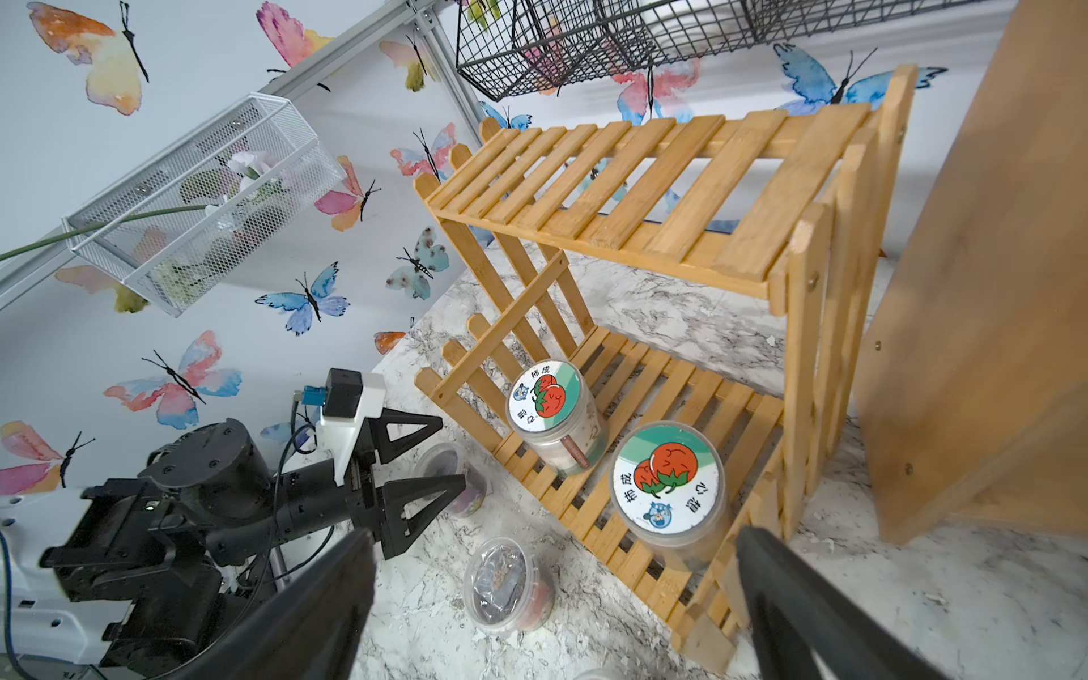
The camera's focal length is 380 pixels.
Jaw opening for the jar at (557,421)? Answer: 7.5 centimetres.
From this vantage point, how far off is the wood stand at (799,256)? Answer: 12.2 centimetres.
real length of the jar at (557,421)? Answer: 11.4 centimetres.
